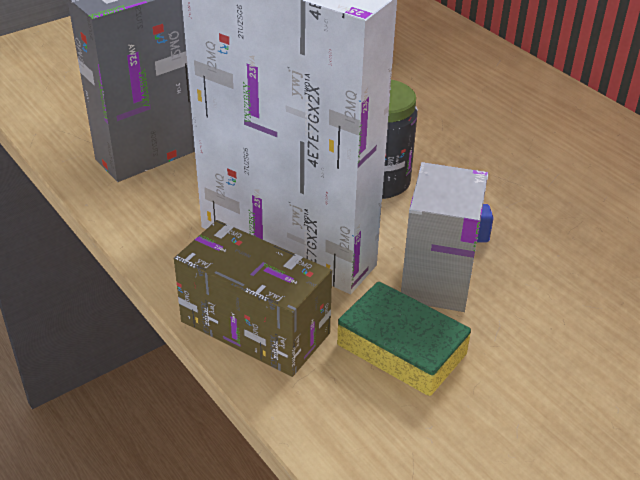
please estimate depth for the spot at [421, 352]
[centimeters]
84 cm or so.
Estimate depth: the spot at [191, 414]. [centimeters]
It's about 178 cm away.
What's the camera's distance to the spot at [494, 220], in centimeters?
Depth: 103 cm.
Give me the depth of the sponge at pixel [403, 337]. [centimeters]
85 cm or so.
Check the photo: how much farther is the spot at [46, 201] than the spot at [458, 86], in centimeters?
Around 29 cm, I think.
Could you estimate how far the box at pixel [254, 296] is from the camera, in centimeters?
Approximately 82 cm.
